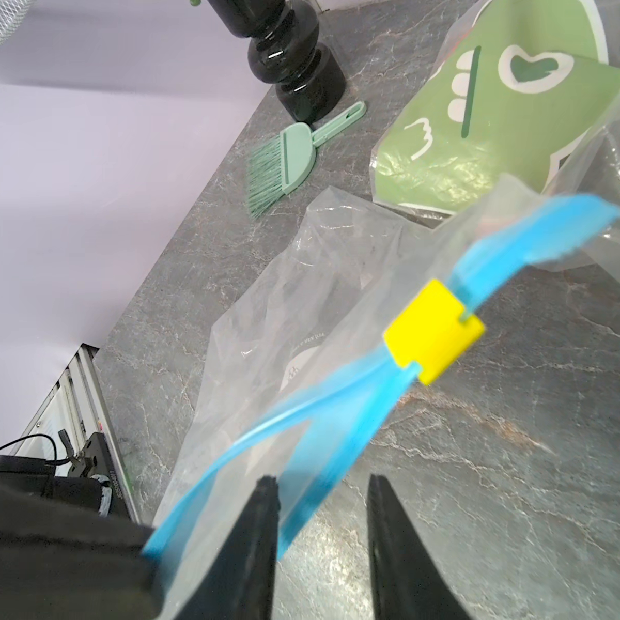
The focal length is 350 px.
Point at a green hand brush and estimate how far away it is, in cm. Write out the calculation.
Position in the image: (280, 162)
Edges: (248, 190), (363, 102)
Apparent size = √((363 - 248)² + (190 - 102)²) = 145 px
Physical size ≈ 19.3 cm
Depth = focal length · physical size / apparent size = 350 · 19.3 / 145 = 46.6 cm
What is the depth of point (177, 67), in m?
0.558
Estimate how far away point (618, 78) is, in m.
0.196
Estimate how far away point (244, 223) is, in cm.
49.6
